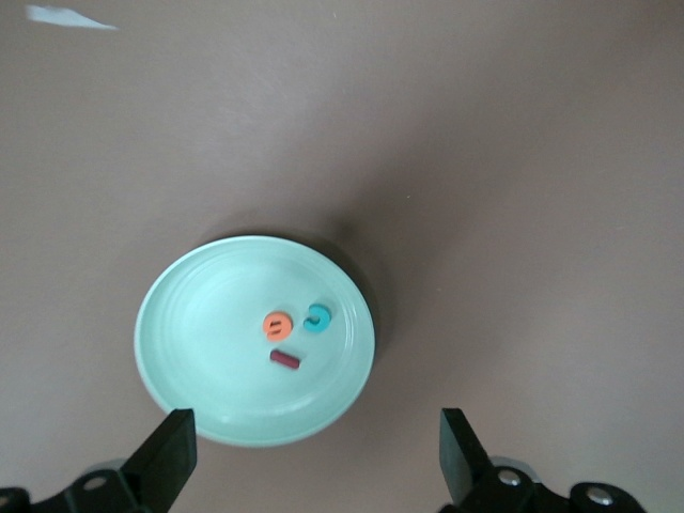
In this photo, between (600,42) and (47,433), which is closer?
(600,42)

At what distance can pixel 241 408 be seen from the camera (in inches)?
14.91

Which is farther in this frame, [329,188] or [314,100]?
[329,188]

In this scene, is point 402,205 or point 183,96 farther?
point 402,205

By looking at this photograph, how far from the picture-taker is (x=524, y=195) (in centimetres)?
35.9

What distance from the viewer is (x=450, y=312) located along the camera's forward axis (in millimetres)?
385

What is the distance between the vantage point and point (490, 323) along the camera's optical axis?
0.392 m

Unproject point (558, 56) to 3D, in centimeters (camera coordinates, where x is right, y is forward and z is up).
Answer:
(17.1, 32.9, 16.4)

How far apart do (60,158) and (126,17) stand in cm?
11.5

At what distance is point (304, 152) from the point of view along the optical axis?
1.080 ft

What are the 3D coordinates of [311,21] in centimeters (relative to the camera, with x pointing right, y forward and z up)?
(-2.5, 30.3, 17.6)

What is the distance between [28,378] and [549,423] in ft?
1.655

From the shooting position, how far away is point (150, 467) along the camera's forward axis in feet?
0.377

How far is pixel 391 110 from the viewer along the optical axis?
1.074ft

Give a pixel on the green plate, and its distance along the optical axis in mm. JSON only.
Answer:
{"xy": [203, 310], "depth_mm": 353}

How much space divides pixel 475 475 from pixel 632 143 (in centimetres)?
36.2

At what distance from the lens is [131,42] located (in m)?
0.294

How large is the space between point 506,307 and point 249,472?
0.301 metres
